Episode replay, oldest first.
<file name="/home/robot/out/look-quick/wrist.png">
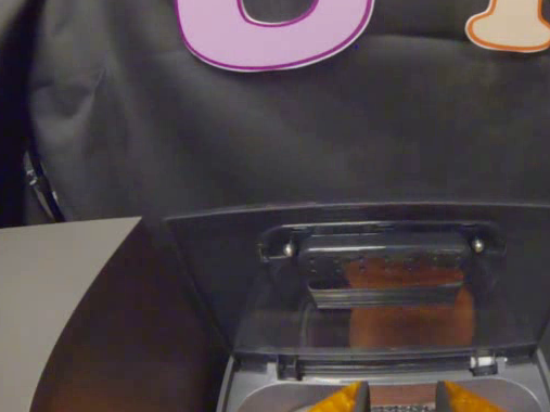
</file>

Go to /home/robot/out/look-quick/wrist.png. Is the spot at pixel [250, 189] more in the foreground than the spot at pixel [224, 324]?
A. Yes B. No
B
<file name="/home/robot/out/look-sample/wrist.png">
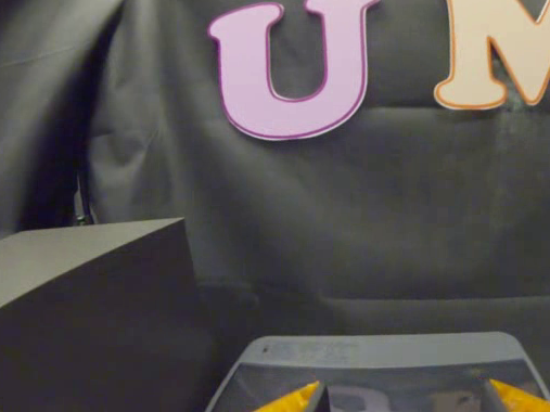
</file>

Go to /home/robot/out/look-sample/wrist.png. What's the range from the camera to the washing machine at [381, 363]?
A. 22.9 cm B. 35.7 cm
B
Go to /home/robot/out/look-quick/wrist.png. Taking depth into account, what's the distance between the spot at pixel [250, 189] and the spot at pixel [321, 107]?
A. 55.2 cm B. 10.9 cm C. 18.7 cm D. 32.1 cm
C
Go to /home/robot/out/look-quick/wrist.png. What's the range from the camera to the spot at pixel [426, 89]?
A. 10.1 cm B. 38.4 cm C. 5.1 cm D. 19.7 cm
B
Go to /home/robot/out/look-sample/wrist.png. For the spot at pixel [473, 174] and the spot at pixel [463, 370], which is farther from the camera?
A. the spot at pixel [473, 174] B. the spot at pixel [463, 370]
A
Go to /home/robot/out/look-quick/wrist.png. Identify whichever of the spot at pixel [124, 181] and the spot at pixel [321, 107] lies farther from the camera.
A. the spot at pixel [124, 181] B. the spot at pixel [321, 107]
A
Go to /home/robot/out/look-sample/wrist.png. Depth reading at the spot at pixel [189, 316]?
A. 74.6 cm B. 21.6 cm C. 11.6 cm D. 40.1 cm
D
